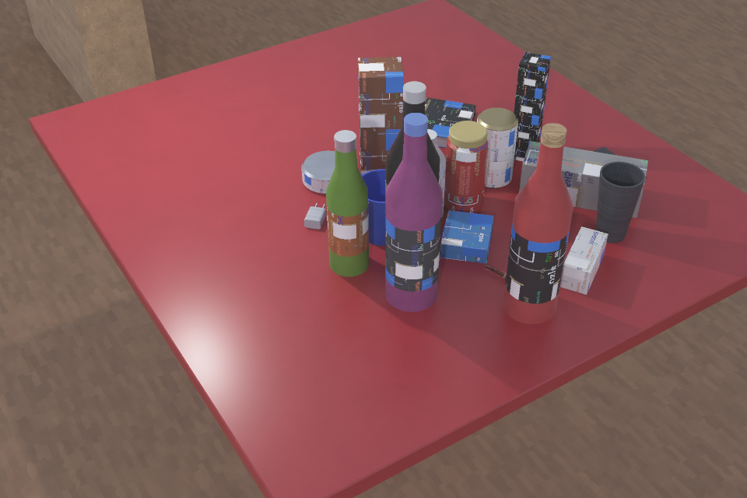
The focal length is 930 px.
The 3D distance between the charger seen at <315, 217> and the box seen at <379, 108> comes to 0.7 feet.
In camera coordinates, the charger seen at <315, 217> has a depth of 4.8 feet.
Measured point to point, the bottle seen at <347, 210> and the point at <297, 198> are 0.8 feet apart.
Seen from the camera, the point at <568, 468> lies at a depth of 6.7 feet.
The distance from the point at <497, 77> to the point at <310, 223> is 1.9 feet.
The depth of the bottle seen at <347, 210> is 4.3 feet.
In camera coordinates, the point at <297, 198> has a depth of 5.0 feet.
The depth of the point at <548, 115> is 5.7 feet.
